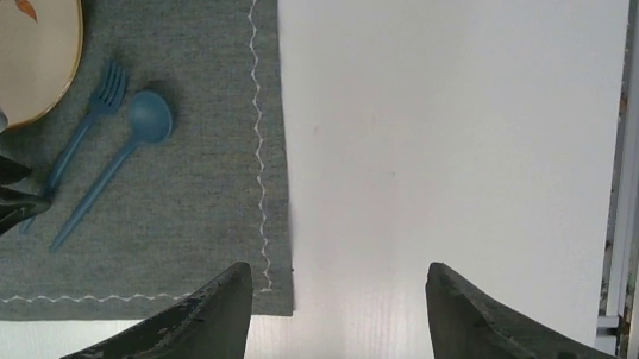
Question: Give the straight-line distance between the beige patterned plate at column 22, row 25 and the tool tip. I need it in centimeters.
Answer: Approx. 37.7cm.

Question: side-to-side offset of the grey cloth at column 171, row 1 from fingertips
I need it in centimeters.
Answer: Left 13.4cm.

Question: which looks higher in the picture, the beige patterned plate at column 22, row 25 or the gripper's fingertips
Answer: The beige patterned plate at column 22, row 25.

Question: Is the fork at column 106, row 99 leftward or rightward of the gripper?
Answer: Left.

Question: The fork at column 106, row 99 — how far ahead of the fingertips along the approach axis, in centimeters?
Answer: Approx. 23.8cm.

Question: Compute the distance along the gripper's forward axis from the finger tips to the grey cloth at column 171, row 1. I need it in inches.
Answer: Approx. 11.2in.

